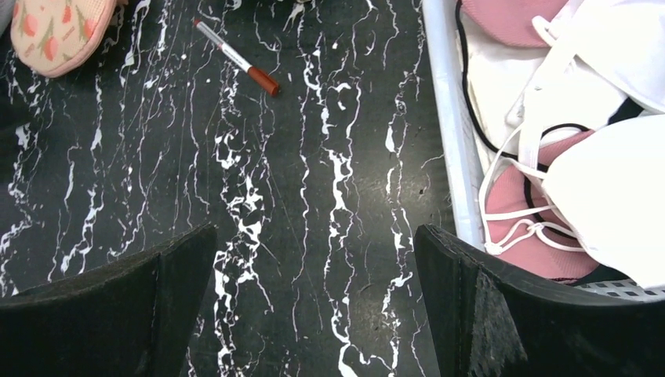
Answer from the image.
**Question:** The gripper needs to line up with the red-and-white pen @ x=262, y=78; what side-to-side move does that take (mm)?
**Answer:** left by 65

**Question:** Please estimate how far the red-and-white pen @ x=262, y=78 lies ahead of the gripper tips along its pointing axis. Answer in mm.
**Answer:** 252

